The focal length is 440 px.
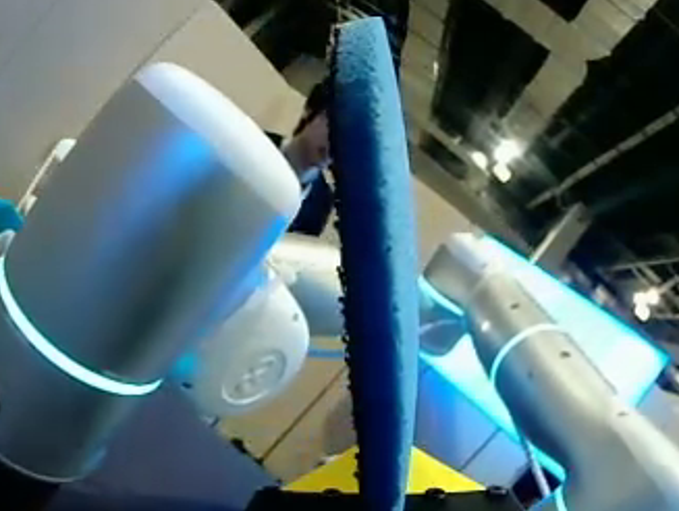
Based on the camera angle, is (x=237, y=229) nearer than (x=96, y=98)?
Yes

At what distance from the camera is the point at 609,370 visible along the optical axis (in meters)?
1.400

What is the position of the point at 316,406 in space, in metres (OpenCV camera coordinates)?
(-0.132, 0.794, 2.238)

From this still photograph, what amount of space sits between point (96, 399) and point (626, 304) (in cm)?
804.9

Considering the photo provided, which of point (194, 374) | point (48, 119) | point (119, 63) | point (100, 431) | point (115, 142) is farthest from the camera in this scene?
point (119, 63)

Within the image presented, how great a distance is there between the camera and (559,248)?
5.974m

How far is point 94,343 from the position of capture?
0.142m

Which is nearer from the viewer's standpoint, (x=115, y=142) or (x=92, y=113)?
(x=115, y=142)

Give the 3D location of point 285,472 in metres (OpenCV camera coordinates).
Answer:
(-0.324, 1.193, 2.220)

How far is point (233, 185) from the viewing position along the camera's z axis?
146 mm

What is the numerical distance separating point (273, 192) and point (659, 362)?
1719mm

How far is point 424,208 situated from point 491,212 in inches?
217.85

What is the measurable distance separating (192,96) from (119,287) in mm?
71

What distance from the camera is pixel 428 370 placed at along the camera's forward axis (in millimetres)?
1978

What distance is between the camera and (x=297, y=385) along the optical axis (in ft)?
7.435

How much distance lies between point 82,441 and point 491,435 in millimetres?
2092

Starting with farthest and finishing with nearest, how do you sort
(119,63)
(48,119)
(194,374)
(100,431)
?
1. (119,63)
2. (48,119)
3. (194,374)
4. (100,431)

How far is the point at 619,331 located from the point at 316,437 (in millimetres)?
1597

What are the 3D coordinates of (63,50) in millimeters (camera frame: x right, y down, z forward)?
(-1344, -976, 1630)

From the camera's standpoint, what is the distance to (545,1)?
333.5 centimetres

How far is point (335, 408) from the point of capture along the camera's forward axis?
222.2 centimetres

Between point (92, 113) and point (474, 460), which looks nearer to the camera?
point (474, 460)

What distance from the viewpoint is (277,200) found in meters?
0.161
